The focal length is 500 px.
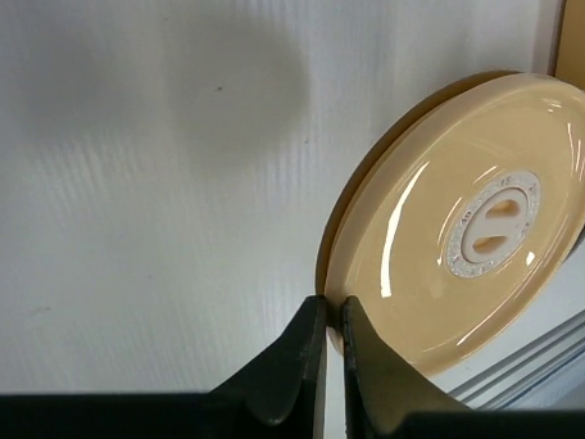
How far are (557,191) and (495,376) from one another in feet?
1.17

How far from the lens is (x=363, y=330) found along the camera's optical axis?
4.36 inches

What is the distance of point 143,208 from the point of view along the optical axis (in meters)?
0.22

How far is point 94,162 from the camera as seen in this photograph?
0.20 meters

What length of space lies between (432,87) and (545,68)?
0.10 m

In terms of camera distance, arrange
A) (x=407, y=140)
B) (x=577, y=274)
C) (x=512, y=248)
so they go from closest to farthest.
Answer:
(x=407, y=140), (x=512, y=248), (x=577, y=274)

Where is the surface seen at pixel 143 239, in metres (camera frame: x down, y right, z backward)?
(0.009, -0.066, -0.227)

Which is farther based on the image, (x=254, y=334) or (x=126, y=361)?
(x=254, y=334)

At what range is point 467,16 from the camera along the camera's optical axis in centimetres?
26.7

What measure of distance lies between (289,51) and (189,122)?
54 mm

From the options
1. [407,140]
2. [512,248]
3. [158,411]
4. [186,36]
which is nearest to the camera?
[158,411]

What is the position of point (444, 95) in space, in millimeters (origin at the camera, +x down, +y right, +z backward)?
(-35, 43, -139)

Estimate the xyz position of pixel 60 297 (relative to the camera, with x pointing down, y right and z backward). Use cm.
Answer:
(3.3, -9.8, -21.8)

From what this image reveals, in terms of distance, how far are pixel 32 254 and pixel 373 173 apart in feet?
0.48

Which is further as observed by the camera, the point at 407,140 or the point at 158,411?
the point at 407,140

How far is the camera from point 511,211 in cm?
16.6

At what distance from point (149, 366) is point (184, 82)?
142mm

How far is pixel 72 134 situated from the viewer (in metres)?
0.19

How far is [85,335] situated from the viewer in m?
0.23

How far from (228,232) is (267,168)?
0.120 feet

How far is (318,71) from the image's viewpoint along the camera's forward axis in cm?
23.6

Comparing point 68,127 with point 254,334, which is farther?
point 254,334

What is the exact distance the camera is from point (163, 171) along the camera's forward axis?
219 millimetres
